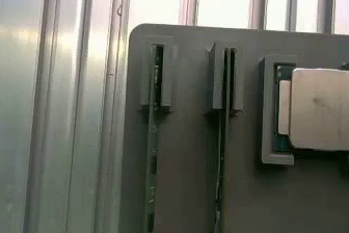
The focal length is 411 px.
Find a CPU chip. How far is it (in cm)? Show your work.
Position in the image: (326, 107)
Endpoints: (322, 149), (326, 68)
Apparent span = √((326 − 322)² + (149 − 68)²) = 81 px
True span ≈ 4.3 cm
Distance = focal length × true span / apparent span = 411 × 4.3 / 81 = 21.8 cm
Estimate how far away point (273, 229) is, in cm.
22.3
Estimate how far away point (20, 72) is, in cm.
23.2
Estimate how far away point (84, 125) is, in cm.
23.2
